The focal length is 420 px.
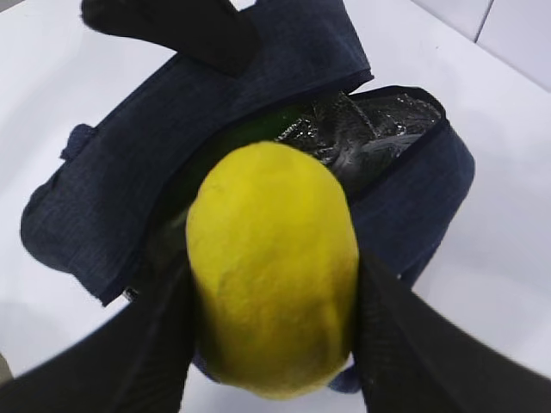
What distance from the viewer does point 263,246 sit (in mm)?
98

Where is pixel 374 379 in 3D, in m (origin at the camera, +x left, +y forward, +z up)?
(-0.023, 0.100, -0.044)

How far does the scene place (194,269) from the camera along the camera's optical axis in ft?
0.343

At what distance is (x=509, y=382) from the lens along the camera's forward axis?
0.062 meters

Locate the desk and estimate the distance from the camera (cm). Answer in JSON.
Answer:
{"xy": [482, 216], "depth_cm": 39.2}

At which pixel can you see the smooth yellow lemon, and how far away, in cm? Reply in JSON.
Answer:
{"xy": [271, 268], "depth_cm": 9.8}

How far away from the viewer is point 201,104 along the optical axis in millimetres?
199

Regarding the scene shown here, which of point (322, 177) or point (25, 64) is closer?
point (322, 177)

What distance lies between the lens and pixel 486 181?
40.9 centimetres

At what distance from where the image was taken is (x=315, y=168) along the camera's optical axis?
11.3 cm

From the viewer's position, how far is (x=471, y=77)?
0.474 m

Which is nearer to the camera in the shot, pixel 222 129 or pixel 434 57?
pixel 222 129

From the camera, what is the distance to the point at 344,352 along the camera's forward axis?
10.8cm

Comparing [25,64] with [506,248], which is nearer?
[506,248]

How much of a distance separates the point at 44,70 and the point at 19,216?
0.690 ft

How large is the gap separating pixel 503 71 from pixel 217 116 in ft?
1.324

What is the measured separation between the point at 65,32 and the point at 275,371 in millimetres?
618

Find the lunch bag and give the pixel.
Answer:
(259, 129)

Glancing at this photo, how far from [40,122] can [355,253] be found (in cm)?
50.5

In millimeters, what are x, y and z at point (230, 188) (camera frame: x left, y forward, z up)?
(12, 103, 0)
